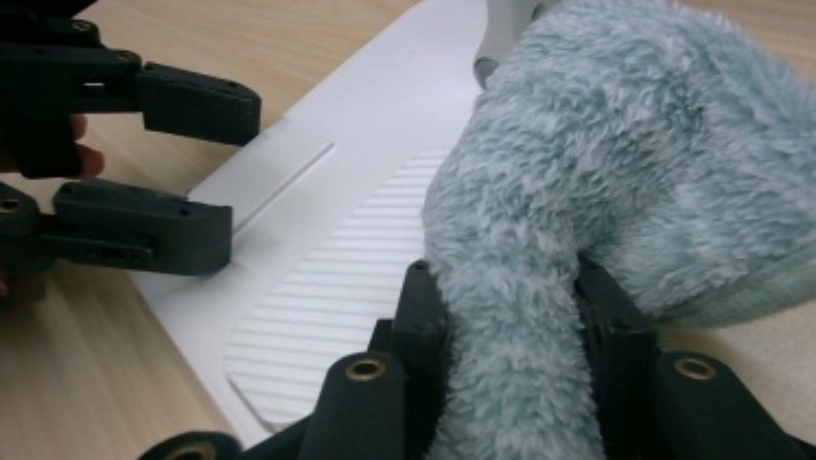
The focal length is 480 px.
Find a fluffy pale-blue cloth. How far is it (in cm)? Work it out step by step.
Pixel: (655, 156)
Opposite edges: (437, 427), (787, 65)
Size in the image = √((787 − 437)² + (427 − 65)²) = 504 px
True size ≈ 7.8 cm
Depth = focal length × true size ÷ size in the image = 480 × 7.8 ÷ 504 = 7.4 cm
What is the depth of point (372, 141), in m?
0.180
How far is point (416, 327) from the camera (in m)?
0.070
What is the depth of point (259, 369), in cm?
13.7
